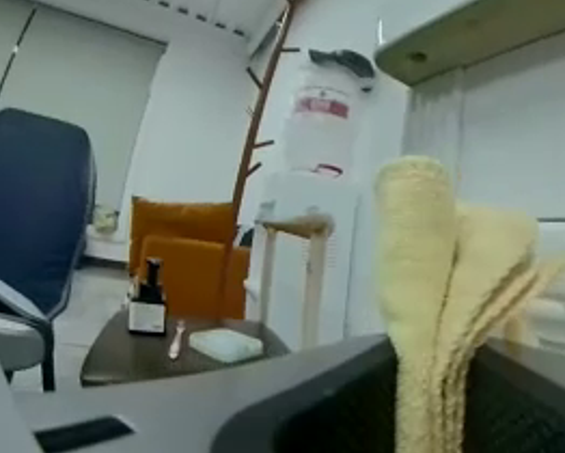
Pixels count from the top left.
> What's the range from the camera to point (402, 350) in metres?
The camera sees point (402, 350) at a depth of 0.09 m.
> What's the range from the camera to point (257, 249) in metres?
The camera sees point (257, 249) at a depth of 1.30 m.
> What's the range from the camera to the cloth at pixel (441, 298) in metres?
The camera sees the cloth at pixel (441, 298) at a depth of 0.08 m.
